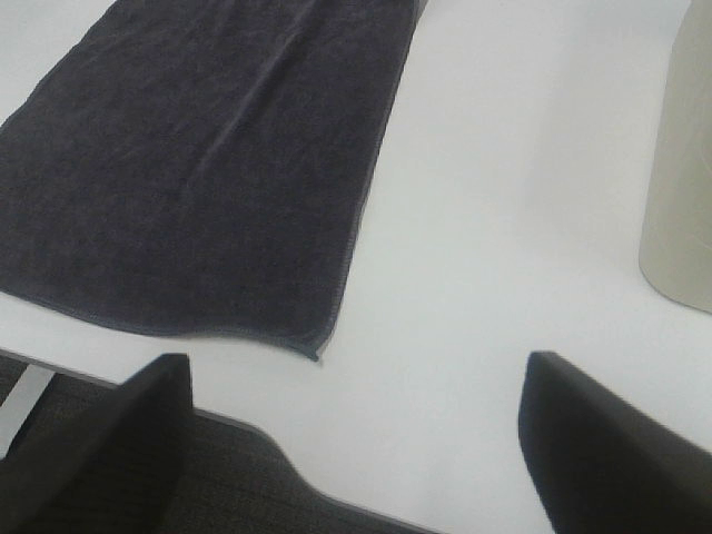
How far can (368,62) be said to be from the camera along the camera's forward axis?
527mm

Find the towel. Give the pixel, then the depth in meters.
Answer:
[211,156], 0.461 meters

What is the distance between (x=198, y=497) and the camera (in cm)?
105.4

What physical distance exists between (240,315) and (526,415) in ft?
0.938

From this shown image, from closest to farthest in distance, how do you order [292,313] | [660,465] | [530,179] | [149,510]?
1. [660,465]
2. [149,510]
3. [292,313]
4. [530,179]

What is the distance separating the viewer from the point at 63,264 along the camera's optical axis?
1.322 ft

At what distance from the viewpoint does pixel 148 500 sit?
0.319ft

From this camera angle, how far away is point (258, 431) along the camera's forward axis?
1.110 feet

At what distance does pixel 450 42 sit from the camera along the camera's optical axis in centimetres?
54.4

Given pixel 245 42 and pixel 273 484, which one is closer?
pixel 245 42

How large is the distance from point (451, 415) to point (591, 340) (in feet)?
0.357

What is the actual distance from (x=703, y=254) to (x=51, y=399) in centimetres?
116.5

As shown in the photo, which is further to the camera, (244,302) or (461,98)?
(461,98)

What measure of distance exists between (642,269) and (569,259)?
0.049 meters

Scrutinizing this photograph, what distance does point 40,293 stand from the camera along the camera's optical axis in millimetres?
390

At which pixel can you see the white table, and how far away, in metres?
(501, 200), 0.435 metres

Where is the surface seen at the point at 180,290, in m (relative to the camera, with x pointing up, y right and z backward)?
(-0.030, -0.123, -0.390)

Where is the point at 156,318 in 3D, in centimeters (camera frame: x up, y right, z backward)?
(-4.8, -13.5, -37.8)

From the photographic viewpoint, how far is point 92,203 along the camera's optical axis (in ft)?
1.426

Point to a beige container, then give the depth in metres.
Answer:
(681, 178), 0.340 metres
